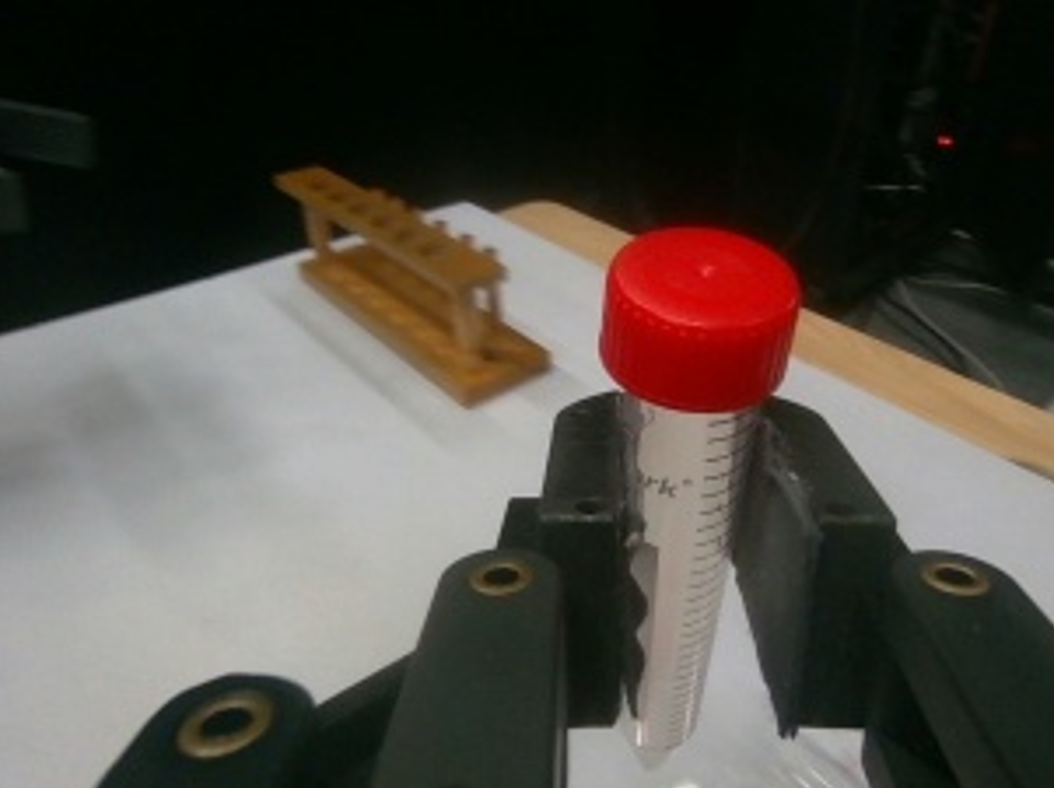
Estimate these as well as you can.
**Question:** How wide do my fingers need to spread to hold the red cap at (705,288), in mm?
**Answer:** 19 mm

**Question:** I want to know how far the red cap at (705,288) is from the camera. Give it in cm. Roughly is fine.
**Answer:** 8 cm

